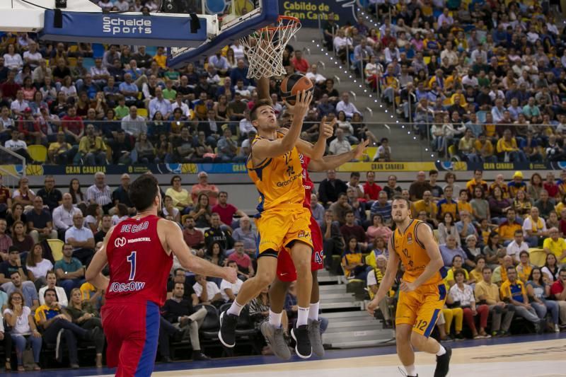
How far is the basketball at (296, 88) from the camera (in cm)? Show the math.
Edges: (283, 99), (310, 79)
Physical size ≈ 30.7 cm
Size in the image = √((310 − 283)² + (99 − 79)²) = 34 px
Focal length ≈ 840 px
Depth = focal length × physical size ÷ size in the image = 840 × 30.7 ÷ 34 = 758.5 cm
